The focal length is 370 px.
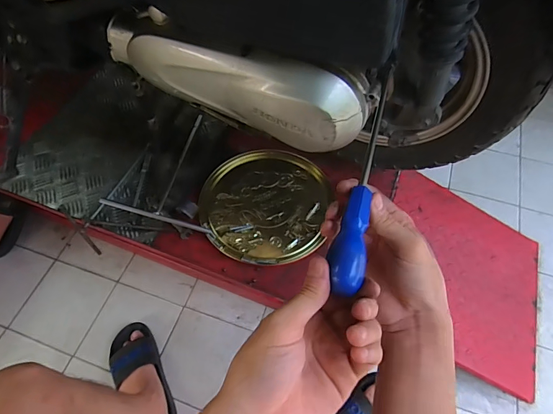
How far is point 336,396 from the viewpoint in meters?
0.254

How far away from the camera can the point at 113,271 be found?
100.9 centimetres

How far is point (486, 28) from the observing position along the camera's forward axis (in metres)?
0.468

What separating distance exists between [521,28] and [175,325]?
0.888 metres

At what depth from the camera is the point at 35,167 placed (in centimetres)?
78.9

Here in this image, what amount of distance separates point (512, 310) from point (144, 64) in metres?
0.955

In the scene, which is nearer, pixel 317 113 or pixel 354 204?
pixel 354 204

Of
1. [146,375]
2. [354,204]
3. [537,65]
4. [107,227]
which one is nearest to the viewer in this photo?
[354,204]

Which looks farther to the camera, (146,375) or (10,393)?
(146,375)

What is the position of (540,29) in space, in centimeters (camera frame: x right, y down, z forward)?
(30.5, -20.5, 43.9)

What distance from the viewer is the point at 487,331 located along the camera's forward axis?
2.909ft

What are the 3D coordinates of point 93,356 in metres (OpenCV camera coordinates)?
(-0.438, 0.356, 0.884)

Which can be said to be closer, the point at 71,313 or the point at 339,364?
the point at 339,364

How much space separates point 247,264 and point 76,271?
23.67 inches

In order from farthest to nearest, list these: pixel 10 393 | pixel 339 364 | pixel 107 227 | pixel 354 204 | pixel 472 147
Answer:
pixel 107 227 > pixel 472 147 > pixel 10 393 > pixel 354 204 > pixel 339 364

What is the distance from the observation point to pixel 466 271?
924 mm

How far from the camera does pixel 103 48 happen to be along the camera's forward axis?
54.2 cm

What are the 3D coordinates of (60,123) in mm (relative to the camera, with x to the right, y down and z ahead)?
(-512, -198, 877)

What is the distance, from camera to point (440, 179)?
1.180 meters

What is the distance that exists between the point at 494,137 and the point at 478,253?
1.573 feet

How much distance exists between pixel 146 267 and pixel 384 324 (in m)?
0.828

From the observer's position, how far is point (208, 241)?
694 mm

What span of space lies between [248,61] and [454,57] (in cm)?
24.3
